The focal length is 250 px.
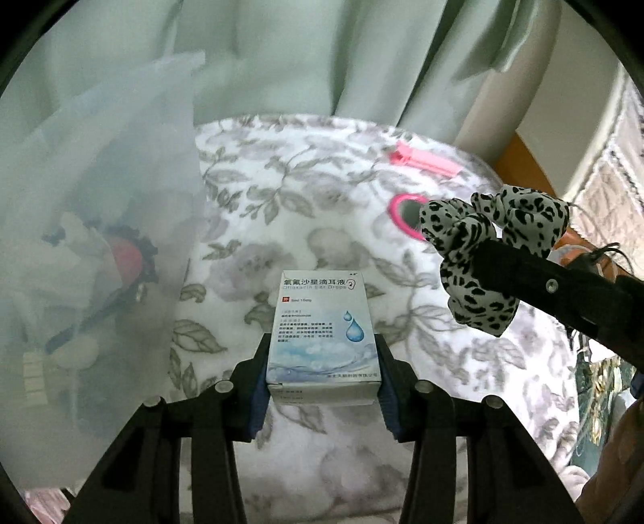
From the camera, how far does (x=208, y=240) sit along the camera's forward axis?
0.220 m

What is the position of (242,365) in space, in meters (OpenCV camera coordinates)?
(-0.032, 0.036, 0.092)

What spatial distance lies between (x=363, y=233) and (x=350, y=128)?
0.226 m

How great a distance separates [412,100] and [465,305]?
14.78 inches

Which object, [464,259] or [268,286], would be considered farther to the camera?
[268,286]

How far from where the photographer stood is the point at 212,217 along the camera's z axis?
9.25 inches

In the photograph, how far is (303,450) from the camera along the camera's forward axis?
14.2 cm

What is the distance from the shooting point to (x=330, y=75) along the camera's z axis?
0.289m

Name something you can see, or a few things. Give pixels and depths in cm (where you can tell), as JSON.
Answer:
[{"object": "translucent plastic bag", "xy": [101, 242]}, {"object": "floral blanket", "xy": [282, 210], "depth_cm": 24.7}]

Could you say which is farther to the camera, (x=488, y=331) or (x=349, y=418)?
(x=349, y=418)

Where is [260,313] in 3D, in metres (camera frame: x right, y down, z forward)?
(-0.047, 0.029, 0.191)

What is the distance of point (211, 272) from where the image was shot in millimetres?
204

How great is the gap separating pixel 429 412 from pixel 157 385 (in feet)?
0.598

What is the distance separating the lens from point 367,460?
140 mm

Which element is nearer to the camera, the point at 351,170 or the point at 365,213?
the point at 365,213

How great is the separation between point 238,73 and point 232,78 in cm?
1.5

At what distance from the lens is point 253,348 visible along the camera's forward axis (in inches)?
6.94

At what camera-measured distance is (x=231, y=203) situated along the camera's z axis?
0.246m
